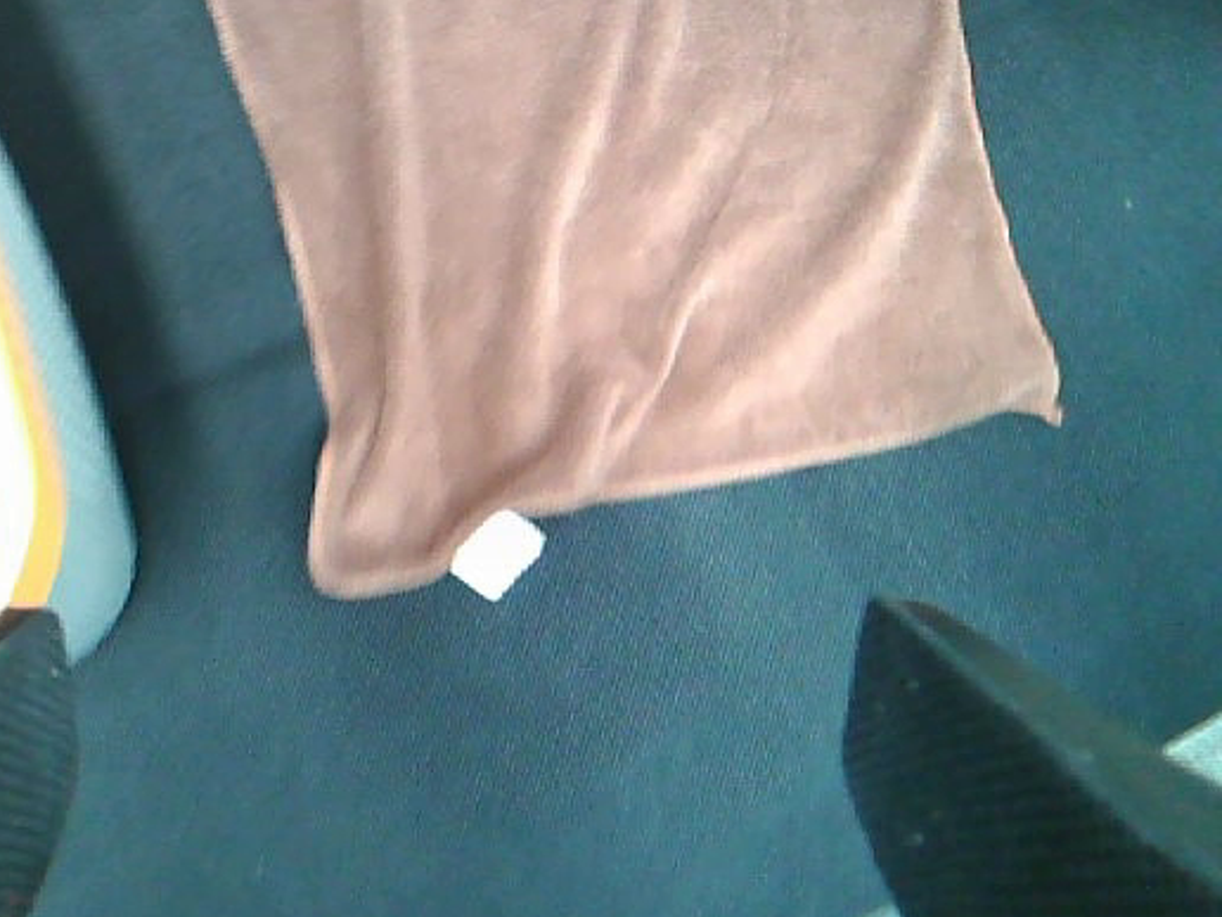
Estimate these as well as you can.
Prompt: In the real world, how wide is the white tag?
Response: 0.023m

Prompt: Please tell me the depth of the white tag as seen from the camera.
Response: 0.458m

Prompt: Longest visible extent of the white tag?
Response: 0.034m

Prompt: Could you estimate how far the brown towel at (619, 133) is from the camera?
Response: 0.503m

